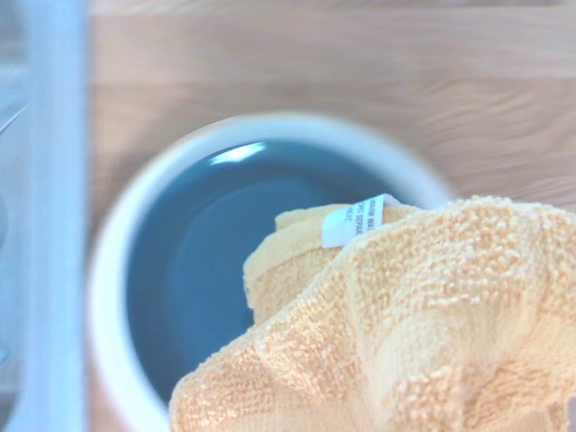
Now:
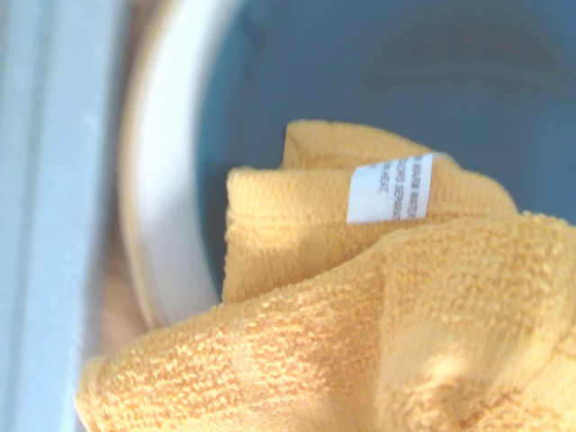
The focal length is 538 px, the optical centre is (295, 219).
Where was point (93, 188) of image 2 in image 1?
[73, 329]
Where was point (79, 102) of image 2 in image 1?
[62, 282]
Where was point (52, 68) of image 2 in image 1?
[47, 266]
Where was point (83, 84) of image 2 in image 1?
[63, 272]
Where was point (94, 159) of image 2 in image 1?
[72, 313]
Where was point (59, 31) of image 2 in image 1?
[49, 245]
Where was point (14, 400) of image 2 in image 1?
out of view
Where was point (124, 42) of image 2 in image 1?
[83, 246]
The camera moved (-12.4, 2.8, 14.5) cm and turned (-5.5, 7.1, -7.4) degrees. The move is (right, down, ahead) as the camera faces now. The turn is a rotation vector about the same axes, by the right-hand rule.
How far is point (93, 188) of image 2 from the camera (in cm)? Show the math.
Same point in image 1: (73, 329)
Lens distortion: small
With the camera's turn undone = (73, 329) rotated by (5.5, -7.1, 7.4) degrees = (-16, 246)
Parallax in x = -16 - 93 = -109 px
Pixels from centre = -16 - 295 = -311 px
Depth = (focal length * move right - pixels from centre * move ahead) / parallax = (538 * (-12.4) - (-311) * 14.5) / (-109) = (-6671.2 - (-4509.5)) / (-109) = -2161.7 / (-109) = 19.8 cm
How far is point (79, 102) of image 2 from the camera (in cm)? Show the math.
Same point in image 1: (62, 282)
Lens distortion: small
With the camera's turn undone = (62, 282) rotated by (5.5, -7.1, 7.4) degrees = (-24, 196)
Parallax in x = -24 - 79 = -103 px
Pixels from centre = -24 - 295 = -319 px
Depth = (focal length * move right - pixels from centre * move ahead) / parallax = (538 * (-12.4) - (-319) * 14.5) / (-103) = (-6671.2 - (-4625.5)) / (-103) = -2045.7 / (-103) = 19.9 cm
